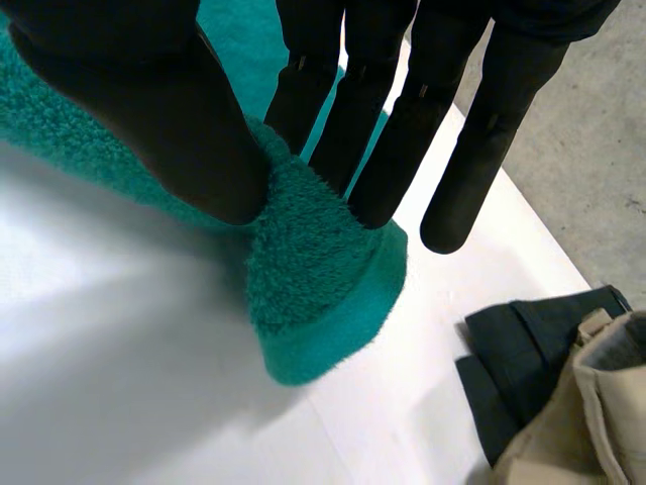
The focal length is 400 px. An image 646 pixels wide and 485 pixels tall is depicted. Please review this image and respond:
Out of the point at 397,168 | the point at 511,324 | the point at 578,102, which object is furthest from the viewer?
the point at 578,102

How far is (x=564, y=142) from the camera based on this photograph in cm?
57.0

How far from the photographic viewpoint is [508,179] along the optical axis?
0.621 m

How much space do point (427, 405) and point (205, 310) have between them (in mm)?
153

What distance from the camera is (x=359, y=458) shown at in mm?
199

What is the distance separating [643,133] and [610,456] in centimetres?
48.7

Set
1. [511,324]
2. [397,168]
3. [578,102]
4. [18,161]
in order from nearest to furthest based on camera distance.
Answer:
[397,168] < [18,161] < [511,324] < [578,102]

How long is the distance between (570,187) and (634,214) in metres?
0.085

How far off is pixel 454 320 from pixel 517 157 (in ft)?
1.342

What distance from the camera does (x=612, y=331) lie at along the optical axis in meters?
0.284

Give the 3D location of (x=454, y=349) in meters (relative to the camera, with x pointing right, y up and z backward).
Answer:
(0.101, -0.082, -0.295)

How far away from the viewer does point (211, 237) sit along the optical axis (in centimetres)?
21.0

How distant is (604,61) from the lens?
1.710ft

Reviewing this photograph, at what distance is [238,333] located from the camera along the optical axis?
0.190 metres

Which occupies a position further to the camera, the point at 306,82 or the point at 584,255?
the point at 584,255

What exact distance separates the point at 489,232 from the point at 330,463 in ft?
1.132

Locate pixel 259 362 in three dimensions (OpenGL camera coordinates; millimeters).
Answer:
(-28, -59, -190)

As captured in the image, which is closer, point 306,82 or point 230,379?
point 306,82

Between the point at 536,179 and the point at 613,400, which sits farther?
the point at 536,179

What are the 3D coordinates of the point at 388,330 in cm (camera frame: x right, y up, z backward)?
(4.5, -6.1, -26.3)

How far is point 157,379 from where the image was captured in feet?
0.524

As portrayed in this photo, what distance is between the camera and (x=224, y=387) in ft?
0.570

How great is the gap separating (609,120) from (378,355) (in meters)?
0.510
